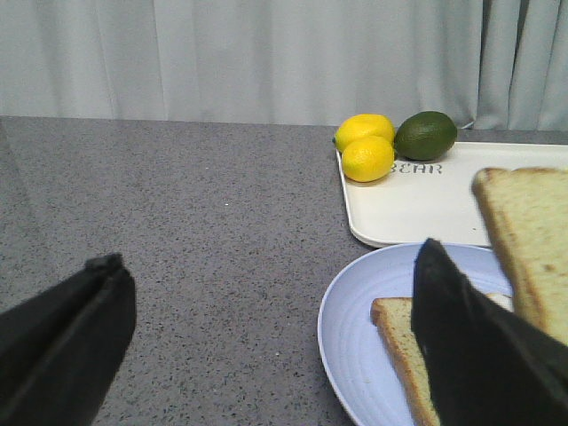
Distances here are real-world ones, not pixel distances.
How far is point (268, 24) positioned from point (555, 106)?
0.491 m

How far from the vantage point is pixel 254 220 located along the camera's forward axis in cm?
48.1

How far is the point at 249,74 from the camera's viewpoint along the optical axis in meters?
0.712

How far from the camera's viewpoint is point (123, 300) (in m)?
0.093

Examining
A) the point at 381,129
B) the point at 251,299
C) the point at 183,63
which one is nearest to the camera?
the point at 251,299

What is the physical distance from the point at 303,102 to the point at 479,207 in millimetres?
548

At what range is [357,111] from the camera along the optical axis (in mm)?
744

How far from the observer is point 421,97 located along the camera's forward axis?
731mm

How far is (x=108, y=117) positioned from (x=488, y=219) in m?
0.693

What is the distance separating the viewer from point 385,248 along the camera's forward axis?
38.3 cm

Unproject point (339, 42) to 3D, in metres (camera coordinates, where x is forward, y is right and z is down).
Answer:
(0.686, 0.086, -0.237)

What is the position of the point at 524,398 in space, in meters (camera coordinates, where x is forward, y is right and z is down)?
(0.068, 0.037, 0.032)

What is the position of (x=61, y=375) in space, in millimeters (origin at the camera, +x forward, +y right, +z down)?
(72, -37, 30)

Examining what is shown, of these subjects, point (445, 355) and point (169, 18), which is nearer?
point (445, 355)

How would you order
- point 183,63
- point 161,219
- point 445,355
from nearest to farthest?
point 445,355
point 161,219
point 183,63

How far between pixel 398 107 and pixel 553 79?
24.5 centimetres

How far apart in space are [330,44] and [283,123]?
0.494 ft

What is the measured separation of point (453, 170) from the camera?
59.5cm

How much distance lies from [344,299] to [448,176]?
1.002 feet

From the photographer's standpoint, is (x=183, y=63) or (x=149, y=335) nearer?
(x=149, y=335)

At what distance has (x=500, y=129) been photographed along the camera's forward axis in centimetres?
74.8

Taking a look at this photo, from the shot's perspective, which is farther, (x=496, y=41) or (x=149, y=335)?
(x=496, y=41)

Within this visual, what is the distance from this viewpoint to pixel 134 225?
469 millimetres
